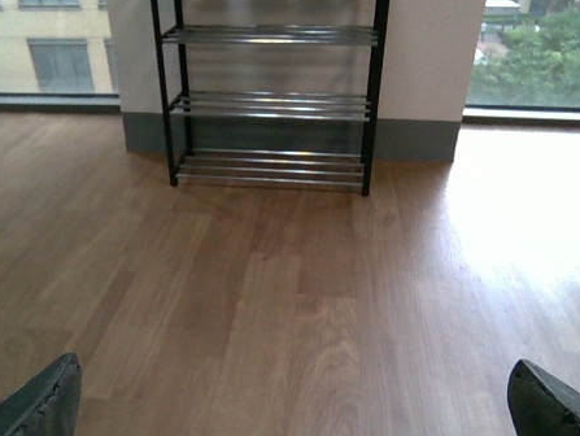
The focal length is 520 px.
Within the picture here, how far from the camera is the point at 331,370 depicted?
0.771 metres

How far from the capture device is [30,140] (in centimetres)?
159.0

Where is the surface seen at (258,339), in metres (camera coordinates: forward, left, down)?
(0.826, 0.051, 0.197)

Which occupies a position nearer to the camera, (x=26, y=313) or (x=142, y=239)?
(x=26, y=313)

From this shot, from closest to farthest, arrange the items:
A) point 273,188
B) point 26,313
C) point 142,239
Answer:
point 26,313
point 142,239
point 273,188

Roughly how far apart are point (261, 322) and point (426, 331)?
27.4cm

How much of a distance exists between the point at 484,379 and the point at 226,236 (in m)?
0.586

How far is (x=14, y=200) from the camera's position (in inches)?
48.23

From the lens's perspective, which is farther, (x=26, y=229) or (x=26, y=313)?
(x=26, y=229)

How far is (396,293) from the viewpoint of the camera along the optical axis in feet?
3.139

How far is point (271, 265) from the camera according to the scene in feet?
3.365

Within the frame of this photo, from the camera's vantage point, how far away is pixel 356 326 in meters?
0.868

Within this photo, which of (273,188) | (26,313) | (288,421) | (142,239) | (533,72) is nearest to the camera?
(288,421)

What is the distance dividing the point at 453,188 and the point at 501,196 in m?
0.116

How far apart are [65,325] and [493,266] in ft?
2.676

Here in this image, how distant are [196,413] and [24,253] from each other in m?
0.565

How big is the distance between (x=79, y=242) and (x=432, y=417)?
0.771 metres

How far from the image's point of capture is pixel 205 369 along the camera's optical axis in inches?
29.94

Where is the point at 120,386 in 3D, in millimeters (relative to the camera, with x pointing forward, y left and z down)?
(723, 248, 245)

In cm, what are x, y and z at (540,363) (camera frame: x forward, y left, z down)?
(80.0, -38.3, 22.4)

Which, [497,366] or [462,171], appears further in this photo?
[462,171]

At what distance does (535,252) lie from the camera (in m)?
1.101

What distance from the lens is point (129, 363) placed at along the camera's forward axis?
0.763m
